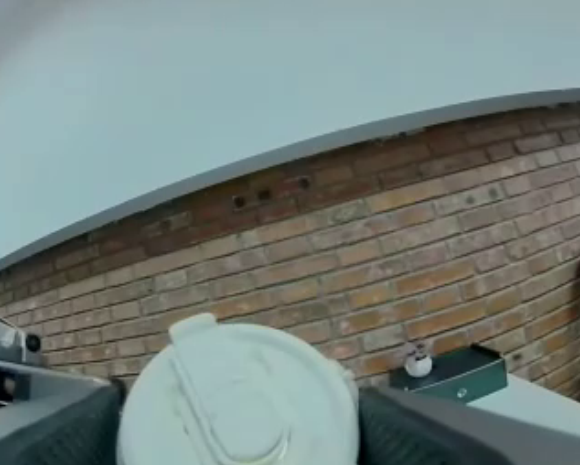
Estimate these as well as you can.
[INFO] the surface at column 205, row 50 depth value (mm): 716
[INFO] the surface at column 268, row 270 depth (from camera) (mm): 728
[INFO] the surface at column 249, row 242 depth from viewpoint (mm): 747
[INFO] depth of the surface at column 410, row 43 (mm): 684
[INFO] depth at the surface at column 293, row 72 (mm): 681
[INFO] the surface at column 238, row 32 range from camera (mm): 722
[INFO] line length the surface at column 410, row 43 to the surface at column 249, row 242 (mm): 718
